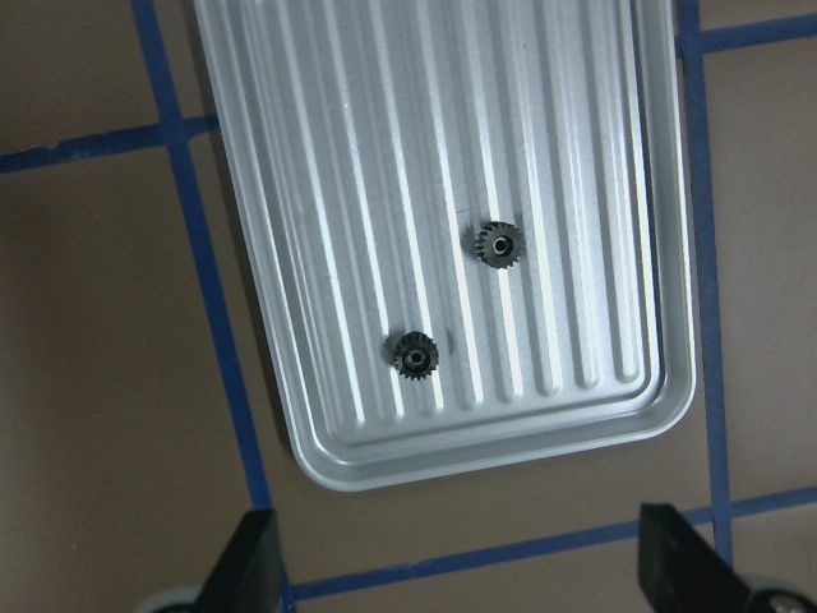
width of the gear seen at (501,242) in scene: 2.3 cm
